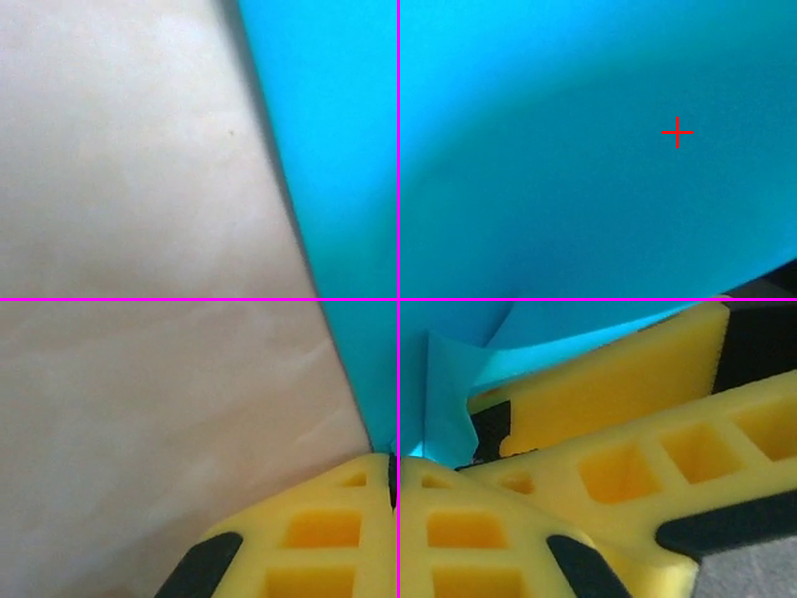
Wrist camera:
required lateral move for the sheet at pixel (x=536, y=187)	right
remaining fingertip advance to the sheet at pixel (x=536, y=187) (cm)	2.4
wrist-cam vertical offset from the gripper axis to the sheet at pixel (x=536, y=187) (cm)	5.1 up
